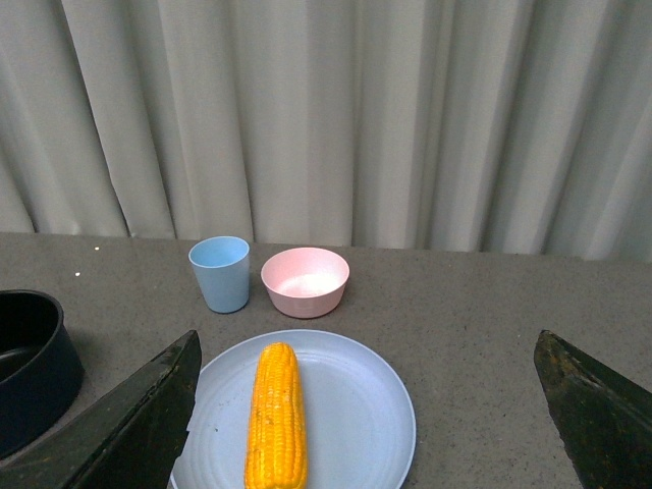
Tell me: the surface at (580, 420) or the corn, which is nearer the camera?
Going with the surface at (580, 420).
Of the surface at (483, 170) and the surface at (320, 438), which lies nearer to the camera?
the surface at (320, 438)
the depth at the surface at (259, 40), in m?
Its depth is about 0.547m.
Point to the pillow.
I'd need a view that shows the pillow, and this one doesn't.
